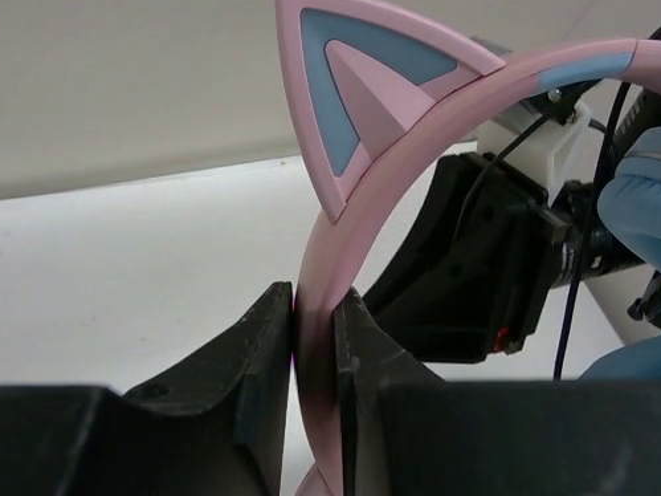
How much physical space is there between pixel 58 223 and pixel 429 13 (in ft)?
1.711

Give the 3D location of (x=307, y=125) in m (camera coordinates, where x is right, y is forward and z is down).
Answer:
(-0.005, 0.123, -0.029)

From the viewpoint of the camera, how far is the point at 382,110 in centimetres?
12.0

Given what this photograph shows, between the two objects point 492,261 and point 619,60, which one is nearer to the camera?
point 619,60

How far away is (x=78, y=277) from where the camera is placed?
594 millimetres

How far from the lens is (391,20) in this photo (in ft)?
0.375

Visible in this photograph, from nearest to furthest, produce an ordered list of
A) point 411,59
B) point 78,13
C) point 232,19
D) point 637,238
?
point 411,59
point 637,238
point 78,13
point 232,19

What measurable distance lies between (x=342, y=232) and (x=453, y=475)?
3.78 inches

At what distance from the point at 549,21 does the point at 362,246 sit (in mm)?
788

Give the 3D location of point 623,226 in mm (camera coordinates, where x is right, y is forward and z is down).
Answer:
(89, 154, -7)

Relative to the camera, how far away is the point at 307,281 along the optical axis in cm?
12.9

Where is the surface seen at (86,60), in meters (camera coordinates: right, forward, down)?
(-0.240, 0.509, -0.185)

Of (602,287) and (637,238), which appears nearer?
(637,238)

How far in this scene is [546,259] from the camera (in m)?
0.257

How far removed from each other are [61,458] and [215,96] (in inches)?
24.99

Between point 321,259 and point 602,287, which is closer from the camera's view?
point 321,259

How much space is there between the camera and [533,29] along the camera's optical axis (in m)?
0.765

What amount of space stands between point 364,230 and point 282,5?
55 mm

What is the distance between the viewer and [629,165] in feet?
0.489

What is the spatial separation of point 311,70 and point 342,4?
0.016m

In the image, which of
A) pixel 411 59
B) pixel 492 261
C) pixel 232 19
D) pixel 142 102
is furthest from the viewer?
pixel 142 102

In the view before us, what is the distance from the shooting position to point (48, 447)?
0.032m

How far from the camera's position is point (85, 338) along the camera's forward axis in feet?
1.852
